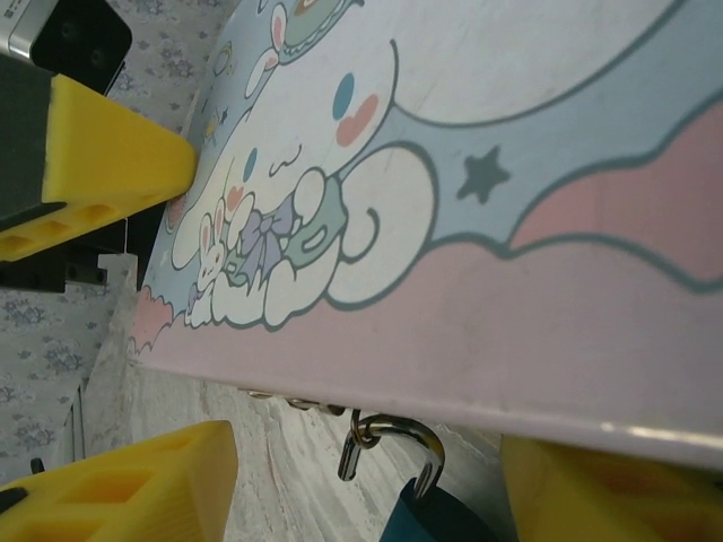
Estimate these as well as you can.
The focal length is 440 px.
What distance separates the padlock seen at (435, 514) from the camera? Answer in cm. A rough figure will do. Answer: Depth: 10 centimeters.
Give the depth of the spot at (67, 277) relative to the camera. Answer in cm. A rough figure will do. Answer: It's about 20 centimeters away.
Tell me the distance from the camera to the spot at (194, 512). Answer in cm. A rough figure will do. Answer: About 7 centimeters from the camera.
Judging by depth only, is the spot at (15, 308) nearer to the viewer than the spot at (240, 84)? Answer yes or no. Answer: No
